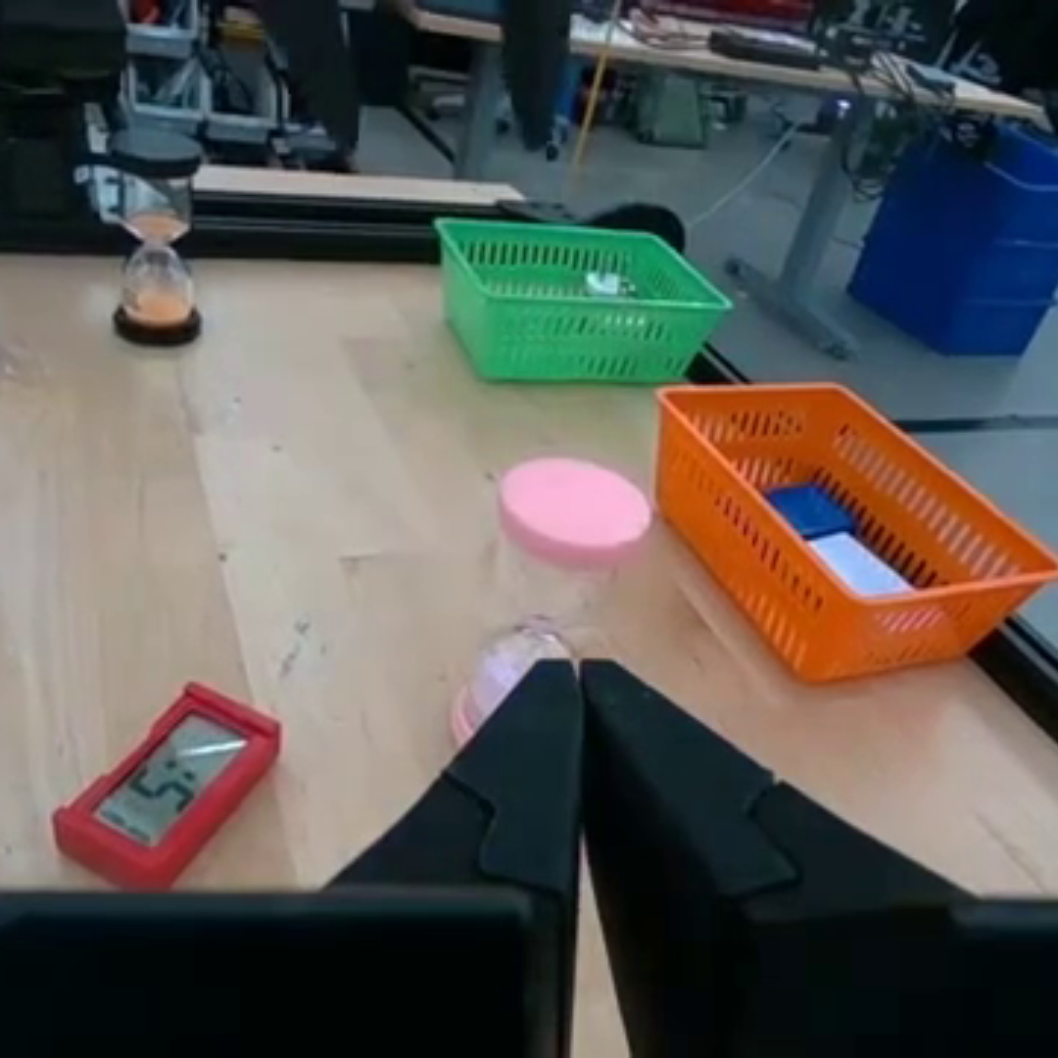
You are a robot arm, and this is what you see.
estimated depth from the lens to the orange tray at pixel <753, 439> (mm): 469
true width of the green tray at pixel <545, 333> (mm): 160
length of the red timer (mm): 63
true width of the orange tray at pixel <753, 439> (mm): 163
